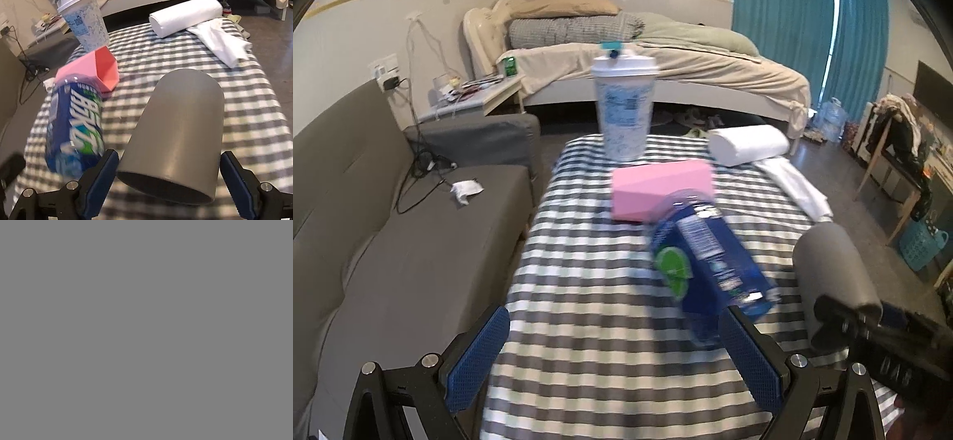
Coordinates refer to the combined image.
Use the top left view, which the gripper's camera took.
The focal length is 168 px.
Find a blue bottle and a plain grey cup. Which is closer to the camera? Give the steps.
Blue bottle: at (74, 126), depth ≈ 13.6 cm
Plain grey cup: at (177, 131), depth ≈ 10.2 cm
Compare the depths: 10.2 < 13.6
Answer: plain grey cup
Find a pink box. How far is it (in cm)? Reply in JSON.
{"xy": [88, 72], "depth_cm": 19.5}
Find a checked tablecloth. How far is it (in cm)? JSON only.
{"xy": [251, 115], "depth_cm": 17.6}
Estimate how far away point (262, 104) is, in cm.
18.0
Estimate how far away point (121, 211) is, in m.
0.140
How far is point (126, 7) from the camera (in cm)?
125.9
